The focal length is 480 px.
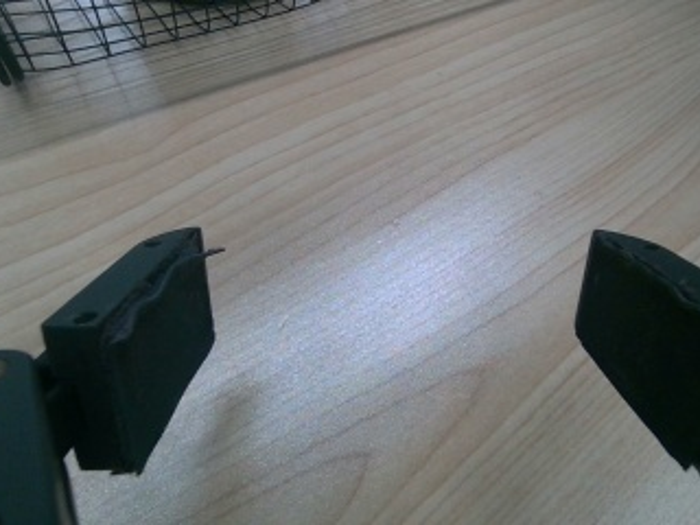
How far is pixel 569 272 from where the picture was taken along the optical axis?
0.152m

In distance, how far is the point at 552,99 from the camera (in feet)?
0.659

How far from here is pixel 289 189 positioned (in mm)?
162

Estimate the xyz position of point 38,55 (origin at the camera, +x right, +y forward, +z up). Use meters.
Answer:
(-0.121, 0.187, 0.080)

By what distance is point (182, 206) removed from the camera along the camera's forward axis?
0.506ft

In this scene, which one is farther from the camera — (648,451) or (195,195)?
(195,195)

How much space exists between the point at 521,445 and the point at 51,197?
157 mm

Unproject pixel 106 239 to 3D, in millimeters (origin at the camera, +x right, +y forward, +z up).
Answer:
(-74, 145, 7)

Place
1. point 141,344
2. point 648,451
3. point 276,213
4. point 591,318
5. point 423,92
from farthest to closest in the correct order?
1. point 423,92
2. point 276,213
3. point 648,451
4. point 591,318
5. point 141,344

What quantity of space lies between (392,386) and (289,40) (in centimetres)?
15.8

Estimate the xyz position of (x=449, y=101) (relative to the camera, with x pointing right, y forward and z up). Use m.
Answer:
(0.041, 0.194, 0.066)

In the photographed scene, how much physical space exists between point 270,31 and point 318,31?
21mm

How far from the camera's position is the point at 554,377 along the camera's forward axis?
0.132 meters

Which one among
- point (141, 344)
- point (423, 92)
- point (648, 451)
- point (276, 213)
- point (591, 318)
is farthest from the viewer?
point (423, 92)

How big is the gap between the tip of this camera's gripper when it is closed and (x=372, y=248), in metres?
0.041

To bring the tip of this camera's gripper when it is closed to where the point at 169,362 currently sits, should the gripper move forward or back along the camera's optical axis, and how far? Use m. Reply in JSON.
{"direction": "back", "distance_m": 0.027}

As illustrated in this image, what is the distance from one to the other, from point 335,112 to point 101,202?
0.292 ft

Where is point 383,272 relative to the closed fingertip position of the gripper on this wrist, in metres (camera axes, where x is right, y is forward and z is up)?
(-0.003, 0.036, -0.001)

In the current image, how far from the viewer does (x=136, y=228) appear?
0.148 meters

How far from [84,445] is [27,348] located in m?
0.070

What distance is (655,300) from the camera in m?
0.078

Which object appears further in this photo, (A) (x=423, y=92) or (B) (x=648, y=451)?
(A) (x=423, y=92)

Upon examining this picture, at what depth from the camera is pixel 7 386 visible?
6.4 centimetres

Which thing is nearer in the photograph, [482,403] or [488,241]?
[482,403]

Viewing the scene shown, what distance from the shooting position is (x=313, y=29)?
0.213 meters

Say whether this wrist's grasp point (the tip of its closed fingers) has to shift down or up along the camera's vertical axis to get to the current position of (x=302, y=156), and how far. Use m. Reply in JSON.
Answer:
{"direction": "up", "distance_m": 0.040}

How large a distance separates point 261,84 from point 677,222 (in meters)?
0.166
